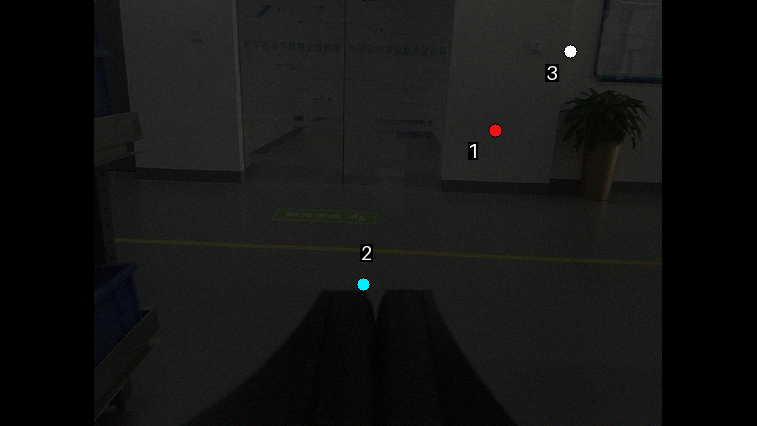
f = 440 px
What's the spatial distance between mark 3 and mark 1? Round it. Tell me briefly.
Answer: 97 centimetres or so.
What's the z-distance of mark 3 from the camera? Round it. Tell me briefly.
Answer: It's 385 centimetres away.
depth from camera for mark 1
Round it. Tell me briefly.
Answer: About 381 centimetres from the camera.
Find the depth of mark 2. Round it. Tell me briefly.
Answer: The depth is 215 centimetres.
